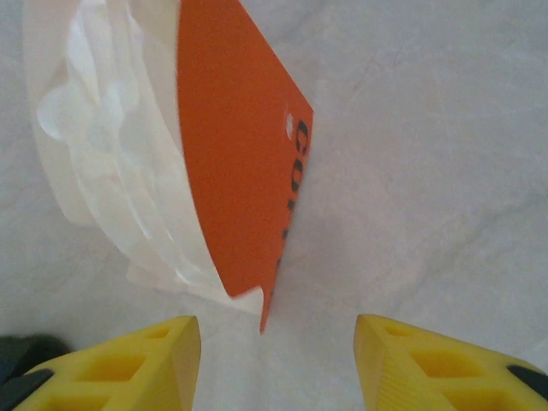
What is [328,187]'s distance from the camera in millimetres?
199

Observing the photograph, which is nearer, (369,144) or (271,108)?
(271,108)

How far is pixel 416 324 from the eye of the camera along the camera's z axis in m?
0.186

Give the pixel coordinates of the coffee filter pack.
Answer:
(241, 163)

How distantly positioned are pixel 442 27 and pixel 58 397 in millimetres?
242

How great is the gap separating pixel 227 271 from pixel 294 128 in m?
0.080

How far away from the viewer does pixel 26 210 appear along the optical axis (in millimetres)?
223

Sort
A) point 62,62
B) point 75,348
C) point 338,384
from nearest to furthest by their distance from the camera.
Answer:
point 62,62
point 338,384
point 75,348

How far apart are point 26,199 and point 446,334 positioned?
0.275 meters

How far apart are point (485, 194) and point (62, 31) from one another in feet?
0.684

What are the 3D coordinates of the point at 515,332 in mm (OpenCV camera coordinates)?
(133, 68, 180)

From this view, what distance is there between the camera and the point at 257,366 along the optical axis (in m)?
0.196

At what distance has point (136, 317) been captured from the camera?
207 mm

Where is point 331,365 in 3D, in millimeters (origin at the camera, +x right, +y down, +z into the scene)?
(35, 90, 190)

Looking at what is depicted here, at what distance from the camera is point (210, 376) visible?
0.199 m

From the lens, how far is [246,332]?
0.198 meters

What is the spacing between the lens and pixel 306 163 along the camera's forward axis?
199mm

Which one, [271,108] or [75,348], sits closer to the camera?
[271,108]
